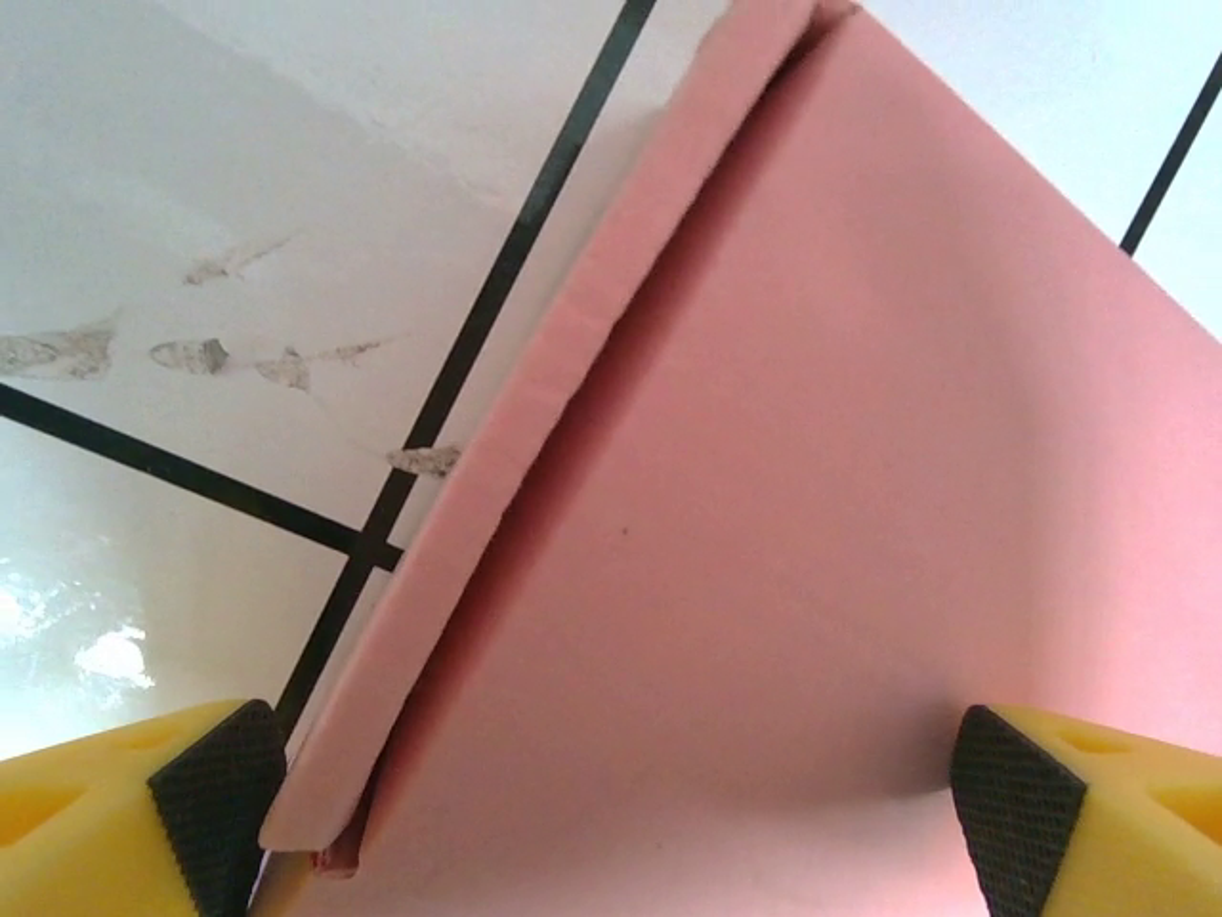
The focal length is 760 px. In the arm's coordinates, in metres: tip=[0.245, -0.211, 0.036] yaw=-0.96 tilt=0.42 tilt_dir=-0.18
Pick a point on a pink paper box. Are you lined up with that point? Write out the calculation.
Pink paper box: pixel (846, 457)
Where the gripper would land: (618, 737)
Gap right in the image ≈ 0.022 m
Gap up in the image ≈ 0.036 m
Image right, in the arm's axes = (cos(yaw), sin(yaw)) = (cos(-0.96), sin(-0.96)) = (0.574, -0.819)
Image up, in the arm's axes = (-sin(yaw), cos(yaw)) = (0.819, 0.574)
Move = gap right × image right + gap up × image up = 0.022 × (0.574, -0.819) + 0.036 × (0.819, 0.574) = (0.042, 0.003) m
Target = tip + move = (0.245, -0.211) + (0.042, 0.003) = (0.287, -0.208) m
Length of the move = √(0.042² + 0.003²) = 0.042 m
Lined up (within 0.02 m)? 0.042 ≥ 0.02, so no
